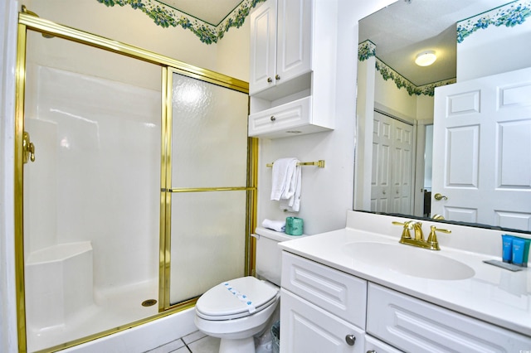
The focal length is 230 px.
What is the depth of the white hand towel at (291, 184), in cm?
156.7
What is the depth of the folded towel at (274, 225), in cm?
161.7
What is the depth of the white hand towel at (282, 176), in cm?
159.2
